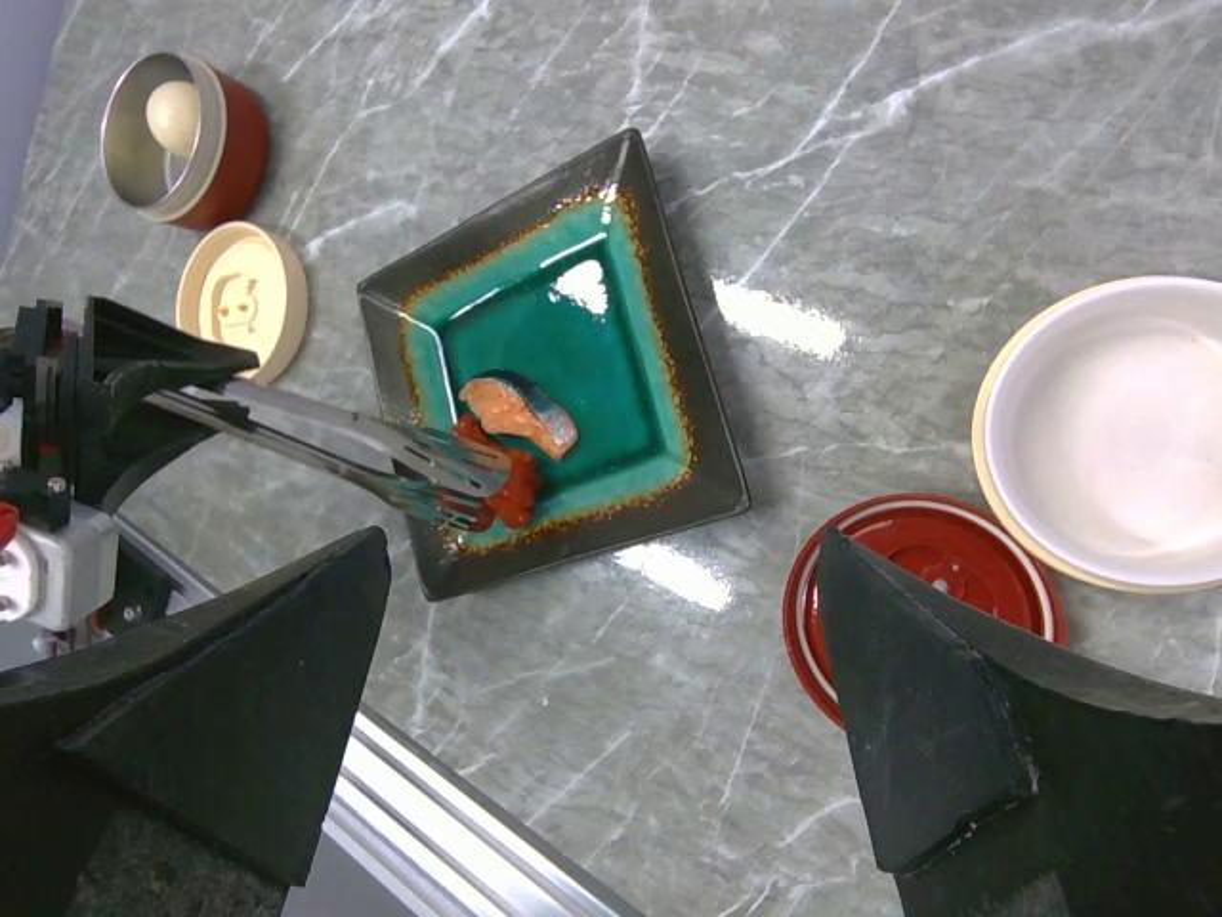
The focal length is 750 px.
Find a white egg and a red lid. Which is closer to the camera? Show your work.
White egg: at (172, 109), depth: about 51.8 cm
Red lid: at (944, 539), depth: about 33.4 cm
Depths: 33.4 < 51.8
Closer to the camera: red lid
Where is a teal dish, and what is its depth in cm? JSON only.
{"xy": [554, 287], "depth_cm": 42.2}
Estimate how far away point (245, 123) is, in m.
0.52
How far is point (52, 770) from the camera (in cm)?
6.4
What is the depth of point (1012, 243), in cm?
33.3
